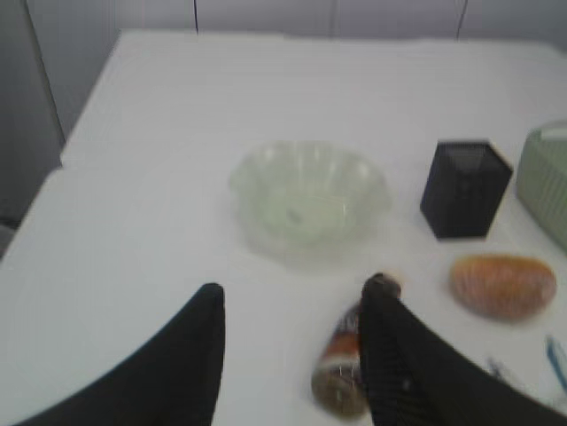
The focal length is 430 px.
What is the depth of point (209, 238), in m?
0.58
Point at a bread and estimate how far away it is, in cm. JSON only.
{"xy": [507, 287], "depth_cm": 47.8}
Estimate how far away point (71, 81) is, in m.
1.25
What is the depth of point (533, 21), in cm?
130.7
